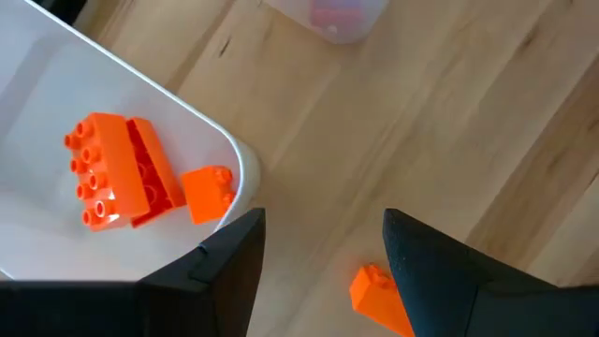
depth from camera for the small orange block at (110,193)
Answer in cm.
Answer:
about 16.5 cm
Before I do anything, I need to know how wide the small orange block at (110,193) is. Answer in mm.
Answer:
about 35 mm
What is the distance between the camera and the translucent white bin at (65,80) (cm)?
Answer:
about 21.6 cm
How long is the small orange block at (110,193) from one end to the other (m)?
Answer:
about 0.066 m
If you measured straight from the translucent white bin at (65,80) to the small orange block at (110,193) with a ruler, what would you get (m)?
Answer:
about 0.113 m
